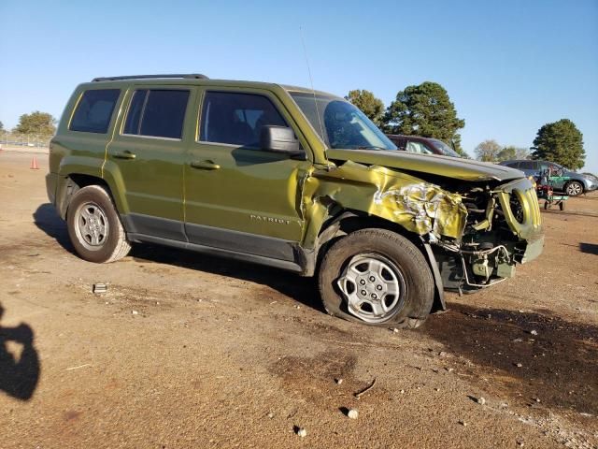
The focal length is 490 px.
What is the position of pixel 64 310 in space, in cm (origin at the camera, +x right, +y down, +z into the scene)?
(-199, 73, 414)

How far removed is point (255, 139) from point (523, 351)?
290 cm

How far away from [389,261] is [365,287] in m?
0.31

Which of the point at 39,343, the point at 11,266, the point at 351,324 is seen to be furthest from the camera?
the point at 11,266

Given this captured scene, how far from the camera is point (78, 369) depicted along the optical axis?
311cm

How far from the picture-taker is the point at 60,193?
5.88 m

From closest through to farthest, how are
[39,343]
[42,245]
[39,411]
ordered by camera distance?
[39,411]
[39,343]
[42,245]

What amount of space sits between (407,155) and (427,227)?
0.81 metres

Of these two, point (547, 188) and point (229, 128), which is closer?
point (229, 128)

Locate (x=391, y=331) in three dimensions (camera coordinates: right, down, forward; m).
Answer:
(0.77, 0.89, 4.06)

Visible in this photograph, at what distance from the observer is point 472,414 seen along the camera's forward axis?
2816 millimetres

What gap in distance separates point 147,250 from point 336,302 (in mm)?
3374

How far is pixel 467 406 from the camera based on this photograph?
291 centimetres

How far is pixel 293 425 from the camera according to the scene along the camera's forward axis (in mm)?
2615

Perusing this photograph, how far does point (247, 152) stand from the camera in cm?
448

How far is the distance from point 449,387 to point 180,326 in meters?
2.09

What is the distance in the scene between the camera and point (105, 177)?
540 centimetres

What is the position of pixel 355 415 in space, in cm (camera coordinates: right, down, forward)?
(32, 107, 271)

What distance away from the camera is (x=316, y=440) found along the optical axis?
8.17ft

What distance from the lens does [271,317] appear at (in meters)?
4.26

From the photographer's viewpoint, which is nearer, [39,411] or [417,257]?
[39,411]

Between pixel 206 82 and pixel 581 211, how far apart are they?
52.4ft

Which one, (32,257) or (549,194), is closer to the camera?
(32,257)
